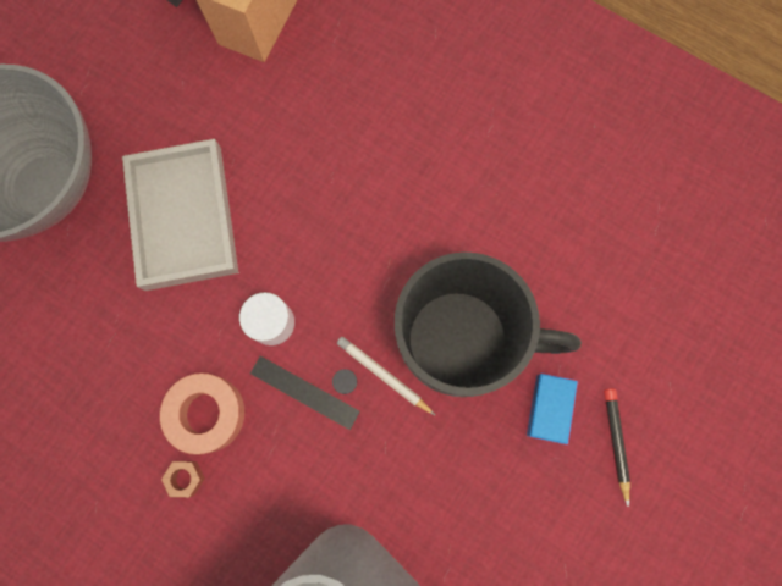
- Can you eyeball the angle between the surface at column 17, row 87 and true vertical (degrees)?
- 20°
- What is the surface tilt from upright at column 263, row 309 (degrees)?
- 90°
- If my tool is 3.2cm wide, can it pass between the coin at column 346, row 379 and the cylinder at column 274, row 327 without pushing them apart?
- Yes
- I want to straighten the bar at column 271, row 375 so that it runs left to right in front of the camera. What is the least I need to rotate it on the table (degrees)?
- 29°
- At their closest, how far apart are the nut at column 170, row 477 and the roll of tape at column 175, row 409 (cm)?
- 0.7cm
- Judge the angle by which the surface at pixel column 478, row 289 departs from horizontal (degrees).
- 83°
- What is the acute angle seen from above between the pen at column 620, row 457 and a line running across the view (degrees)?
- 85°
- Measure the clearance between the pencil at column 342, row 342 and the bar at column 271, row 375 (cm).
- 3.0cm
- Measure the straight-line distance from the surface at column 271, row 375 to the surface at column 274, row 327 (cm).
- 4.4cm
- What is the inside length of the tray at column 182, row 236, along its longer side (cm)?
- 10.5cm
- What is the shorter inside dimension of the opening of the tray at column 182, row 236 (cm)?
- 6.9cm
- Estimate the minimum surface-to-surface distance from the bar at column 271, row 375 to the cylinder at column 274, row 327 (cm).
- 1.0cm
